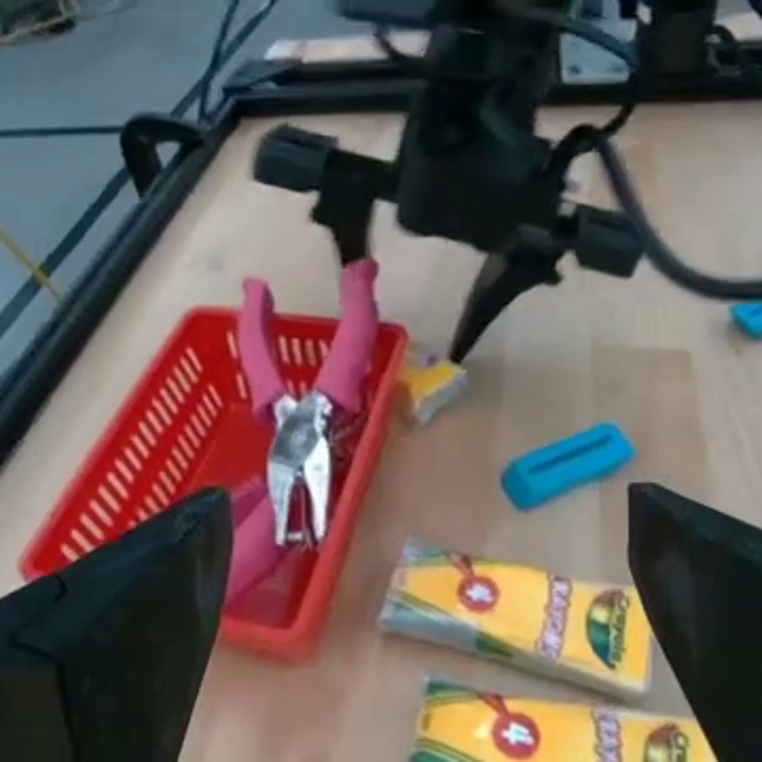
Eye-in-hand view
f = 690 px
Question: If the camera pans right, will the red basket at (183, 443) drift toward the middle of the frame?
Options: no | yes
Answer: no

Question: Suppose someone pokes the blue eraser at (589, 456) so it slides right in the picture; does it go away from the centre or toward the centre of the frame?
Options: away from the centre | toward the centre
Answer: away from the centre

